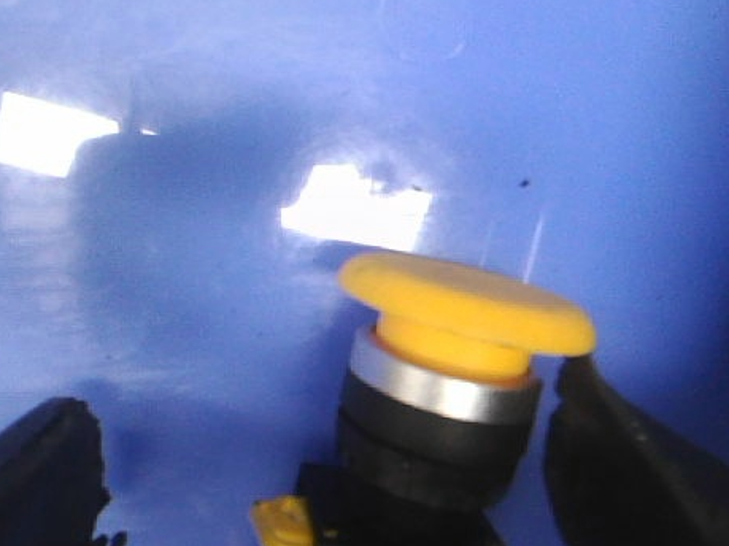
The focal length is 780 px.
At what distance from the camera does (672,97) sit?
0.142 metres

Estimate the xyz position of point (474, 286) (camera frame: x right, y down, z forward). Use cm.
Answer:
(1.6, 0.2, 11.5)

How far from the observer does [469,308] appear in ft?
0.351

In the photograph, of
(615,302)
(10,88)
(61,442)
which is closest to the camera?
(61,442)

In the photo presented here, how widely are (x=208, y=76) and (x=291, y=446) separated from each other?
0.064 metres

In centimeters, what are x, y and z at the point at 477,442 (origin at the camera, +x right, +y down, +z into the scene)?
(1.6, 2.4, 11.0)

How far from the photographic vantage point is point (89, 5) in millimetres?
123

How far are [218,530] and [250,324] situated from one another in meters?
0.036

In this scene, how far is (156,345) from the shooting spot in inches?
5.11

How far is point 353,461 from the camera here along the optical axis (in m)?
0.115

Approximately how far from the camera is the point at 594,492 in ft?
0.343

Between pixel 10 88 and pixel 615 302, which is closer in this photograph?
pixel 10 88

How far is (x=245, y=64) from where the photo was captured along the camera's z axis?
0.420 feet

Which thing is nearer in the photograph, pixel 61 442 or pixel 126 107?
pixel 61 442

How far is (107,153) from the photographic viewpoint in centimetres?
12.5

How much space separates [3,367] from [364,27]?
82 millimetres

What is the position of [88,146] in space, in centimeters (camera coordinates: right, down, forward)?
(-4.5, -2.1, 12.5)

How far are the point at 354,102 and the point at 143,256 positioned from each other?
44mm

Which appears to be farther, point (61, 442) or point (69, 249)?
point (69, 249)

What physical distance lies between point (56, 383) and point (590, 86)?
105mm

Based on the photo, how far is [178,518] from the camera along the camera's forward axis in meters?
0.133

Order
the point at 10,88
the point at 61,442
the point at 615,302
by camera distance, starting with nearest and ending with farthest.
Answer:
the point at 61,442 < the point at 10,88 < the point at 615,302

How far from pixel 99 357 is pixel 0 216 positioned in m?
0.028
